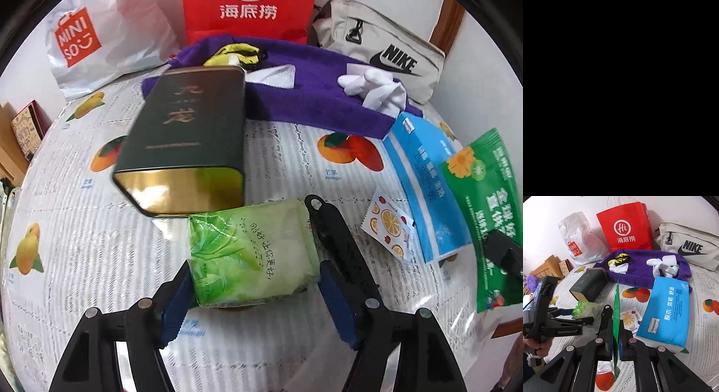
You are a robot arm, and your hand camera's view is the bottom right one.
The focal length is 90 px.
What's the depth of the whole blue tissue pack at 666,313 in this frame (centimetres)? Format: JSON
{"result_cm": 14.2}
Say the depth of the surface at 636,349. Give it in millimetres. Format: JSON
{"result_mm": 62}
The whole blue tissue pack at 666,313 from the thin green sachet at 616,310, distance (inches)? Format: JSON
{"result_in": 3.7}
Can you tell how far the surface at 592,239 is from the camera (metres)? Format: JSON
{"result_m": 0.421}
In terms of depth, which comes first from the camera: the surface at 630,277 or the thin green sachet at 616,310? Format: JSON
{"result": "thin green sachet at 616,310"}
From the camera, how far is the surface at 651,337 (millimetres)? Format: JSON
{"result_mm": 126}
